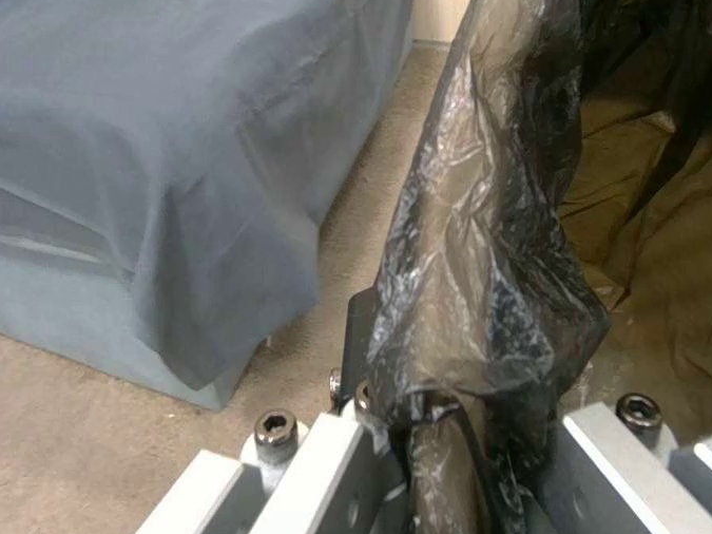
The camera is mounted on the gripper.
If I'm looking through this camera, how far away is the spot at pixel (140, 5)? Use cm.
roughly 53.8 cm

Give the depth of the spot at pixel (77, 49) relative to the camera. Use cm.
roughly 48.2 cm

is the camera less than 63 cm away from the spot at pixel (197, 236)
yes

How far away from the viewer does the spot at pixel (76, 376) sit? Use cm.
roughly 64.9 cm

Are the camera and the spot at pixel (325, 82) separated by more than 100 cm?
no

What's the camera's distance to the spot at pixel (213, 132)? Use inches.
roughly 16.3 in

